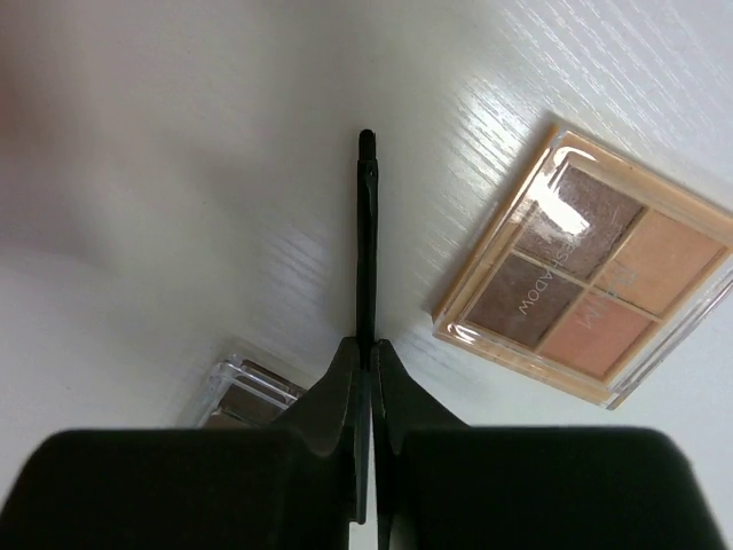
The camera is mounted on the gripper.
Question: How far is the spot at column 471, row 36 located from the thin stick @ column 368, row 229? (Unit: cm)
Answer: 5.3

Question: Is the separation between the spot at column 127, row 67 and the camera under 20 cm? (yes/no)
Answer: yes

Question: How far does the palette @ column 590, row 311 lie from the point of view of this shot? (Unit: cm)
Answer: 13.4

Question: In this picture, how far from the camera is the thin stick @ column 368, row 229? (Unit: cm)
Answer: 12.5

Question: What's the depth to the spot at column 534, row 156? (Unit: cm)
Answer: 11.6

